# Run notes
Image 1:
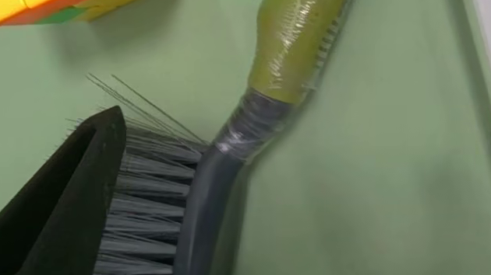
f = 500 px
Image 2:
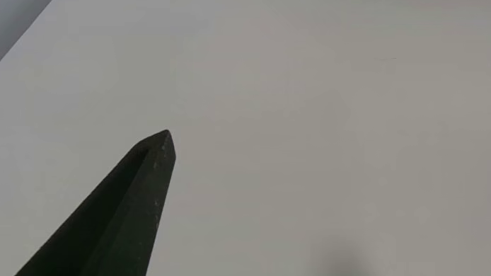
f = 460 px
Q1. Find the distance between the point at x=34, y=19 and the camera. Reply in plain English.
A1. Close to 425mm.

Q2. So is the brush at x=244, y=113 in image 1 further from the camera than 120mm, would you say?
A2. yes

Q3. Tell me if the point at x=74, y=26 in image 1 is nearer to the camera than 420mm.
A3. yes

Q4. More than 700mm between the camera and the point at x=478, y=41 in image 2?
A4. no

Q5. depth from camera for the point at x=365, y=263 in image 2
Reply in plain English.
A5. About 192mm.

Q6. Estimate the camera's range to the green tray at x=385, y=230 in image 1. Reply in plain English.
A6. It's 211mm away.

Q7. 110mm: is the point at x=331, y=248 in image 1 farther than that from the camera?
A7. yes

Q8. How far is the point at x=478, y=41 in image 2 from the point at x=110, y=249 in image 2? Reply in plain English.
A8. Looks like 305mm.

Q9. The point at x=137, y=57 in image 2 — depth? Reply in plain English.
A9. Depth: 337mm.

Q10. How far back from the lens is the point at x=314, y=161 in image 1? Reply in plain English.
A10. I'd say 213mm.

